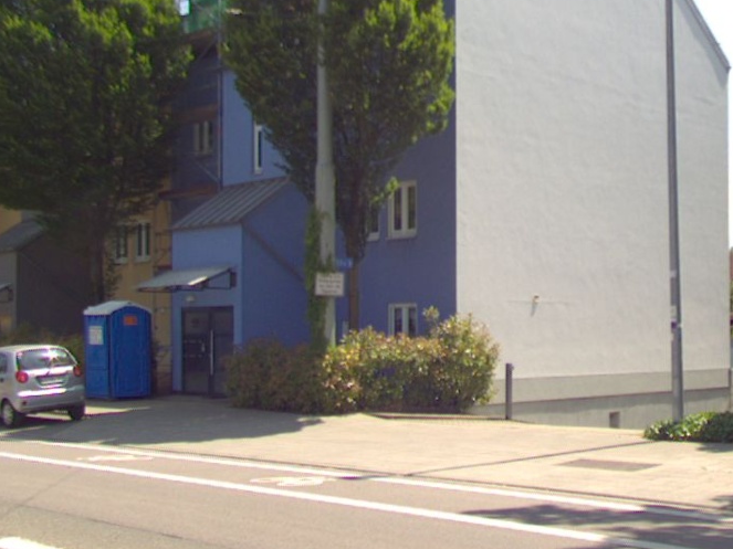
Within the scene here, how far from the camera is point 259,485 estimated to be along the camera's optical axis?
12.0m

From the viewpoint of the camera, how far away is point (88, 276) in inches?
1389

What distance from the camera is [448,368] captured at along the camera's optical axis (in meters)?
22.6

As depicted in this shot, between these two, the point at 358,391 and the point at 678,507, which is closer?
the point at 678,507

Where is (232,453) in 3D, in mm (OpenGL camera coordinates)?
(-1918, -2571, -16439)

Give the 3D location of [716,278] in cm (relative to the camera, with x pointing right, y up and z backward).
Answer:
(1011, -13, -3095)

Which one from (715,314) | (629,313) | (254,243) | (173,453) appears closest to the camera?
(173,453)

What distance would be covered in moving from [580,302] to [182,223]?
464 inches

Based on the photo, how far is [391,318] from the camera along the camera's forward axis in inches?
998

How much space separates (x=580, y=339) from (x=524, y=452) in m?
12.2

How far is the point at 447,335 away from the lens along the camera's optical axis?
75.6 ft

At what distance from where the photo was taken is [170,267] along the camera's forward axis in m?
27.4

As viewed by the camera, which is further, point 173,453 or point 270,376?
point 270,376

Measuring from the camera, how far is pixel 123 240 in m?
31.3

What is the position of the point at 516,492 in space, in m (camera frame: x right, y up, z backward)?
(1.58, -2.21, -11.37)

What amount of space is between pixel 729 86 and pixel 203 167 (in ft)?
50.6

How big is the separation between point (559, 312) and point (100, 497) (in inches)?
671

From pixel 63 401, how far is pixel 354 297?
5948 millimetres

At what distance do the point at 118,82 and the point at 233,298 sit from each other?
6250mm

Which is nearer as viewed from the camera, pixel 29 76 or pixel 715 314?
pixel 29 76

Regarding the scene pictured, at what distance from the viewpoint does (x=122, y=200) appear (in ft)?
98.1

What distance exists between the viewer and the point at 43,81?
27162 millimetres

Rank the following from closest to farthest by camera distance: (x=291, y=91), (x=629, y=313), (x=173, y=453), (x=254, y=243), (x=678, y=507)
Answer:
(x=678, y=507) → (x=173, y=453) → (x=291, y=91) → (x=254, y=243) → (x=629, y=313)
